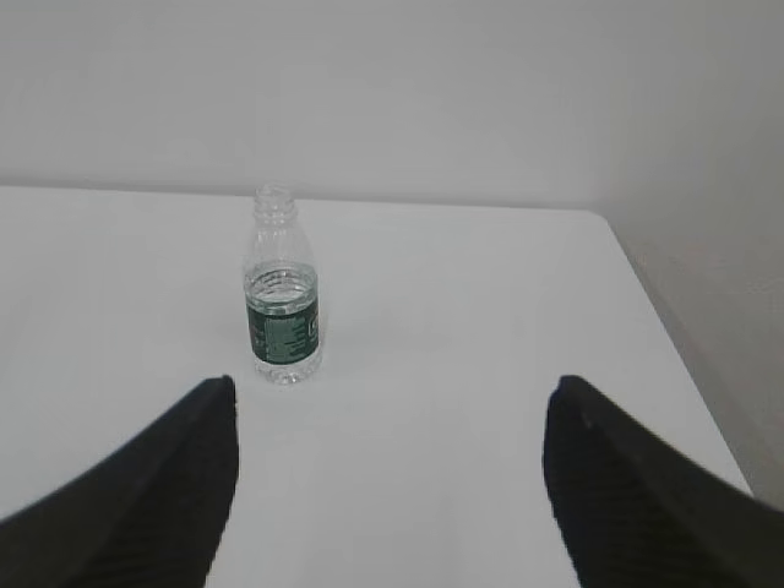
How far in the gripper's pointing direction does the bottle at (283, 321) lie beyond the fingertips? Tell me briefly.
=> Close to 13 in.
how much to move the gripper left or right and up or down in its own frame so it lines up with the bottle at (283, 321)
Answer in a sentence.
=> Move the gripper 3 in to the left and 6 in down.
